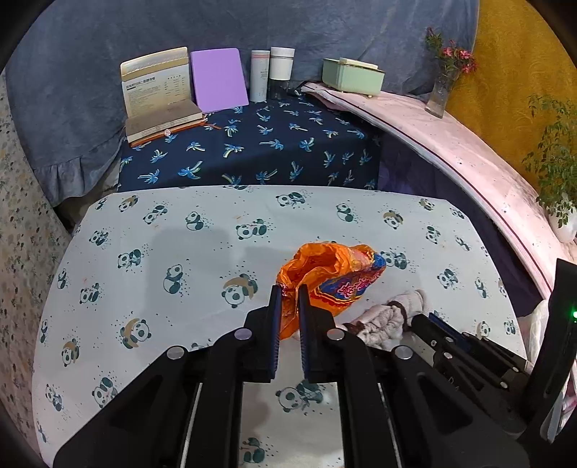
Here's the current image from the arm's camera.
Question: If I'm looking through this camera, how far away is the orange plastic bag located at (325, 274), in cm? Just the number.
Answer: 12.5

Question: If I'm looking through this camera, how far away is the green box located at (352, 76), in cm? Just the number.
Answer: 56.6

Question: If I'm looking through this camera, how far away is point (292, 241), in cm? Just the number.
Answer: 24.7

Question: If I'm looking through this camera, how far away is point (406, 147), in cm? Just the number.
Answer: 57.9

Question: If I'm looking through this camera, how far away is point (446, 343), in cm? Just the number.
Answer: 11.3

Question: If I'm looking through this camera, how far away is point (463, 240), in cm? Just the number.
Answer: 27.6

